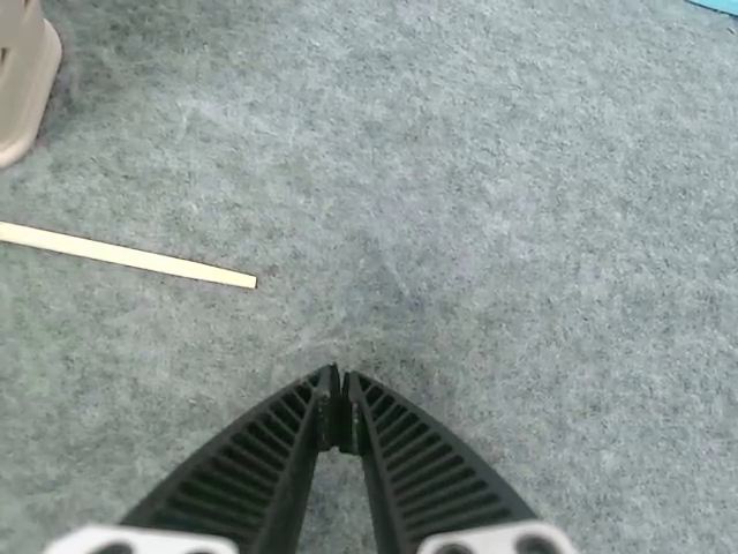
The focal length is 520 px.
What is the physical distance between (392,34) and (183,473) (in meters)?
0.237

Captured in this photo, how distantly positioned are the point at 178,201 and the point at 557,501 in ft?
0.593

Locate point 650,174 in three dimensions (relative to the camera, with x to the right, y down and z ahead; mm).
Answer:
(155, -59, 298)

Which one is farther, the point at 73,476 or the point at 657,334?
the point at 657,334

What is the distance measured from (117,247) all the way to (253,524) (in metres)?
0.127

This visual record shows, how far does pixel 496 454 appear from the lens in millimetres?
198

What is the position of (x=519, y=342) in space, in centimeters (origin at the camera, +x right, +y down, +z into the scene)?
(5.9, 2.7, 22.1)

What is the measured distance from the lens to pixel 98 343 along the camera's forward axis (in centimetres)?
16.3

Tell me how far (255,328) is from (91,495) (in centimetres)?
6.7

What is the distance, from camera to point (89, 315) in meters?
0.166

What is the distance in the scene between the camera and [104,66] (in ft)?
0.652

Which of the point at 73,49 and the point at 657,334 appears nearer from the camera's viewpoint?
the point at 73,49

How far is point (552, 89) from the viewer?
29.4cm

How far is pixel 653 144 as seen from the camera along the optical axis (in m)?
0.309

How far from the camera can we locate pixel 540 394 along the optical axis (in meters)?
0.215

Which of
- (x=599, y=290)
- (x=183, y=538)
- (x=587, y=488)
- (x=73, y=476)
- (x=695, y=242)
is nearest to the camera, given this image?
(x=183, y=538)

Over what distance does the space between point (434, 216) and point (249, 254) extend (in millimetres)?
84

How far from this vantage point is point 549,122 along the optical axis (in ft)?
0.925

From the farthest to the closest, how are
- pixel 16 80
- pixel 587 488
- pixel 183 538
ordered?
pixel 587 488 > pixel 16 80 > pixel 183 538

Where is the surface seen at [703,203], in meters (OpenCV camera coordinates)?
(0.190, -0.044, 0.306)

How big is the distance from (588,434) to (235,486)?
0.173 m

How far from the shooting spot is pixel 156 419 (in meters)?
0.159

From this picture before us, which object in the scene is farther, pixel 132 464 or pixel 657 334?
pixel 657 334
